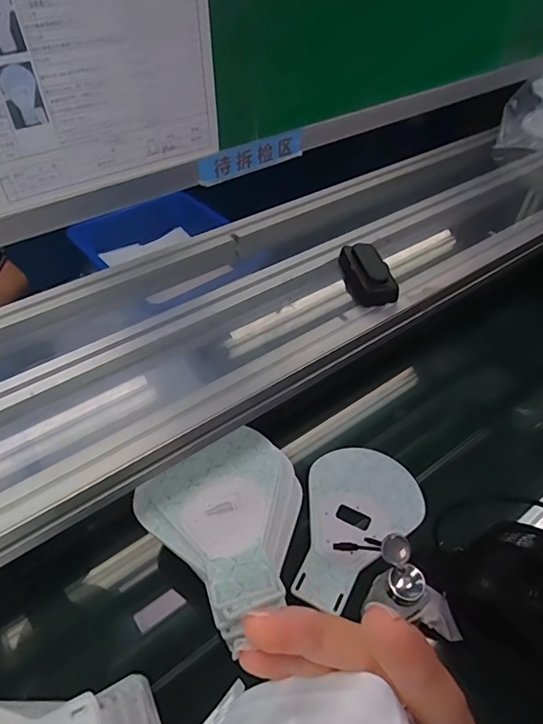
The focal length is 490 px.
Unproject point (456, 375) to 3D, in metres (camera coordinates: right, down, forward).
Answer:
(0.573, 0.042, 1.512)

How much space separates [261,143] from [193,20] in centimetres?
12.8

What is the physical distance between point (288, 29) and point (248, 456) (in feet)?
2.632

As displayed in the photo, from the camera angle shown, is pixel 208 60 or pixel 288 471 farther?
pixel 288 471

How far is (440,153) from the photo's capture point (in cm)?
73.6

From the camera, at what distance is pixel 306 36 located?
0.912 meters

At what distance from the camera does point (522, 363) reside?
52.81 inches

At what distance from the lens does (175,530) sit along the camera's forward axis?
60.2 cm

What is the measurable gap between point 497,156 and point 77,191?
3.098ft

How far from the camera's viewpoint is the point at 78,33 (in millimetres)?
353

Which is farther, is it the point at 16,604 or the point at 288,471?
the point at 16,604

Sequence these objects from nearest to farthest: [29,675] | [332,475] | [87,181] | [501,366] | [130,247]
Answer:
[87,181], [332,475], [29,675], [130,247], [501,366]

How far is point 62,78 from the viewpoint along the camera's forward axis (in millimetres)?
362

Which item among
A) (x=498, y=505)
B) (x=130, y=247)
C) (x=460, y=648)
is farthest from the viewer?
(x=498, y=505)

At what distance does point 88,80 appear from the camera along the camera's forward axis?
37.5cm

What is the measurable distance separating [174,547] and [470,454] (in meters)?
1.390

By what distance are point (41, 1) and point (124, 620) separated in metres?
0.954

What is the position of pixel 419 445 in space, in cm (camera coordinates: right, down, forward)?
(54.3, 30.8, 178.7)

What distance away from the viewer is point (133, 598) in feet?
3.068

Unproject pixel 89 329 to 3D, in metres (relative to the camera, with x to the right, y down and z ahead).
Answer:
(-0.376, -0.067, 1.006)

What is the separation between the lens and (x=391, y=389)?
67.46 inches

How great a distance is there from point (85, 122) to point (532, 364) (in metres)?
1.276

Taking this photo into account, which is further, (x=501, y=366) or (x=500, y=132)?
(x=501, y=366)
